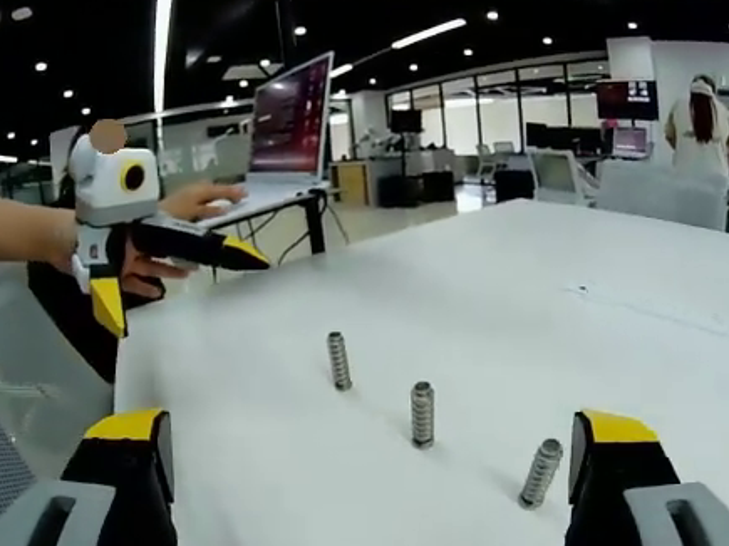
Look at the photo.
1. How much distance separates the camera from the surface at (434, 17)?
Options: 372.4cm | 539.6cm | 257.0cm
372.4cm
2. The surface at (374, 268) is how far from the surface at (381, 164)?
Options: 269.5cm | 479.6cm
479.6cm
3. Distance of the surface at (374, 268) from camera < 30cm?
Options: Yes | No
No
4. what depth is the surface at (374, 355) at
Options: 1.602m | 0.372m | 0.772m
0.372m
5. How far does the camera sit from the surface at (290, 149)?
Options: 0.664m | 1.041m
0.664m
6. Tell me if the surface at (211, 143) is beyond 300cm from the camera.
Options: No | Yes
Yes
